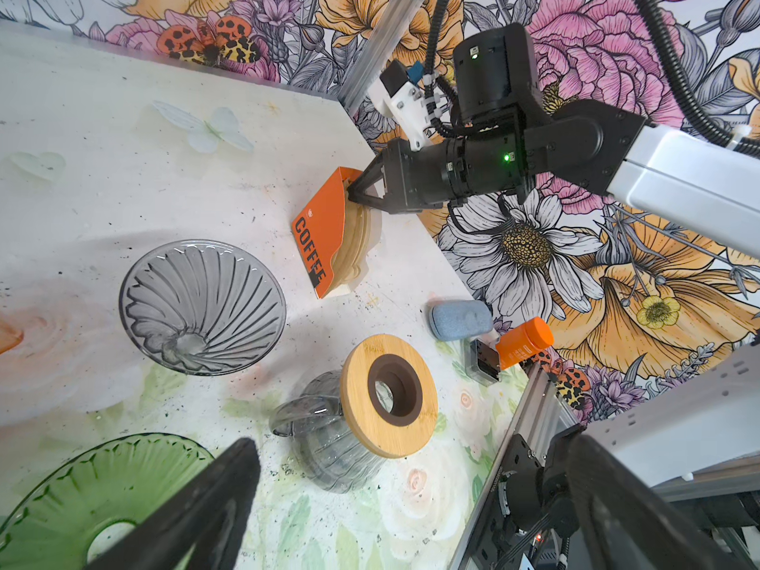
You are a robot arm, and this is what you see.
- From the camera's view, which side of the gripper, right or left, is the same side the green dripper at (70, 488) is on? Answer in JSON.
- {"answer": "left"}
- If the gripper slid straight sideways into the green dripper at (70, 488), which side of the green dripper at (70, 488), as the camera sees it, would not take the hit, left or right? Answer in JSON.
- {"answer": "left"}
